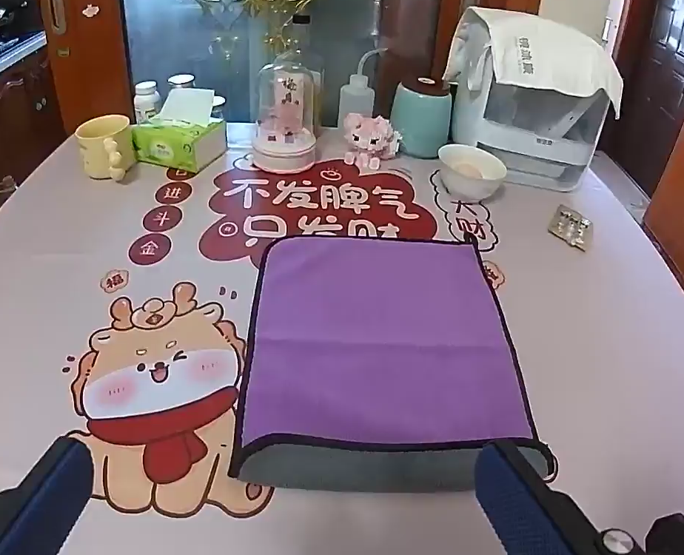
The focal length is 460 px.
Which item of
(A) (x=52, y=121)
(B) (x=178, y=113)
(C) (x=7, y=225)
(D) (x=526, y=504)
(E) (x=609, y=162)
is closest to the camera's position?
(D) (x=526, y=504)

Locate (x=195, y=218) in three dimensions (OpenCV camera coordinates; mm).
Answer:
(-202, -84, 608)

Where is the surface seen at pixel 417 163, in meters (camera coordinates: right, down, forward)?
(0.138, -0.204, 0.797)

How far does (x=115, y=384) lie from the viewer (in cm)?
40.0

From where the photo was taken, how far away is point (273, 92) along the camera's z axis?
66.7cm

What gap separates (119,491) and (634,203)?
10.450 ft

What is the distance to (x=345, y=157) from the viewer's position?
2.491 feet

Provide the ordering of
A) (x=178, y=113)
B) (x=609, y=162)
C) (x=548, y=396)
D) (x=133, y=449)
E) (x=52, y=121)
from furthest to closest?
1. (x=609, y=162)
2. (x=52, y=121)
3. (x=178, y=113)
4. (x=548, y=396)
5. (x=133, y=449)

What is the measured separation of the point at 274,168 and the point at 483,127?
354 millimetres

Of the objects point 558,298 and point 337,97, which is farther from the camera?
point 337,97

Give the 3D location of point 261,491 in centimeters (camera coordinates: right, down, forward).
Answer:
(-6.3, 17.8, 34.5)

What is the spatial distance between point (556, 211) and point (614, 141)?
3042 millimetres

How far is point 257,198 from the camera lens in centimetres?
66.1

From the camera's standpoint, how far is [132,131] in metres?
0.677

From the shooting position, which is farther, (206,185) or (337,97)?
(337,97)

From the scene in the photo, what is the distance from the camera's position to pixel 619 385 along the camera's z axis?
1.554 ft

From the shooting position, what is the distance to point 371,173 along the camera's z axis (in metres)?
0.751

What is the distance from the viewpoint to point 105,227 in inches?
22.73

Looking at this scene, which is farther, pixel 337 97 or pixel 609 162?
pixel 609 162

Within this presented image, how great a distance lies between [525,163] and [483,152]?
10.1 cm

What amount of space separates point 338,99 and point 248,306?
51.8cm

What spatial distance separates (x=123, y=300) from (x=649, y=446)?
639mm

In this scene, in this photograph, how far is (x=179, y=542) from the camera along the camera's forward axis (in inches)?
11.82
